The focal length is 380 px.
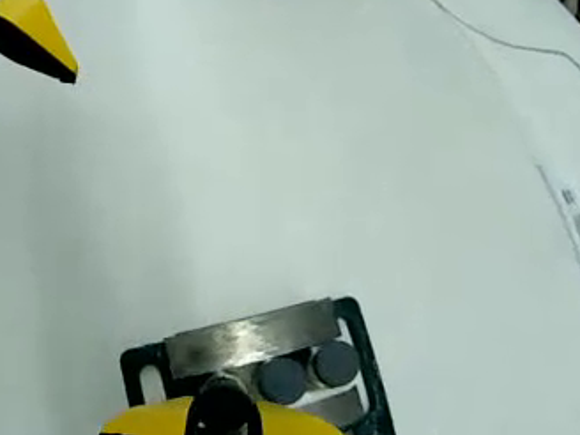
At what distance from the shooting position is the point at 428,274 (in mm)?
237

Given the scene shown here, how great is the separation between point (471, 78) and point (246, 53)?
23.8cm

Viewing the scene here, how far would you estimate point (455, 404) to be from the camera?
20.3cm

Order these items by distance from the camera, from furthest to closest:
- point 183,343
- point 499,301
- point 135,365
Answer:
1. point 499,301
2. point 135,365
3. point 183,343

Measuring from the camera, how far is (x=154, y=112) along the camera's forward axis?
0.814ft

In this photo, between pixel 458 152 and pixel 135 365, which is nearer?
pixel 135 365

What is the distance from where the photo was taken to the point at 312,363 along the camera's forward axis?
0.14 metres

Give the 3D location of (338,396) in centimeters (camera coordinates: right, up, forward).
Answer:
(2.4, -7.7, 14.9)

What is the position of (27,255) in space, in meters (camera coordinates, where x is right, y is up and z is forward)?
(-0.157, -0.023, 0.186)

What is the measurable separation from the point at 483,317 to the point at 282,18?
30.6 centimetres

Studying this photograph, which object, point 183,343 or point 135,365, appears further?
point 135,365

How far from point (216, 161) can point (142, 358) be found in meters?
0.13

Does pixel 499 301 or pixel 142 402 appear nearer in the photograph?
pixel 142 402

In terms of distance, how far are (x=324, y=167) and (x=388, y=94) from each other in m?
0.10

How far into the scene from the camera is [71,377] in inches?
6.46

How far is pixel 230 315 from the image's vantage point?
200 mm

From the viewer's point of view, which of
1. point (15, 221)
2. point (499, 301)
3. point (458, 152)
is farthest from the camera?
point (458, 152)

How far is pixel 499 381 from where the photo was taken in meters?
0.22

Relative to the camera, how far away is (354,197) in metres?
0.25

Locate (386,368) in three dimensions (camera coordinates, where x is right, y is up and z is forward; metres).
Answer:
(0.060, -0.088, 0.205)

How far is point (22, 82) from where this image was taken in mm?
240

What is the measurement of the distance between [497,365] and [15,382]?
12.10 inches

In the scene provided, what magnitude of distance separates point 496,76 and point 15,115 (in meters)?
0.48
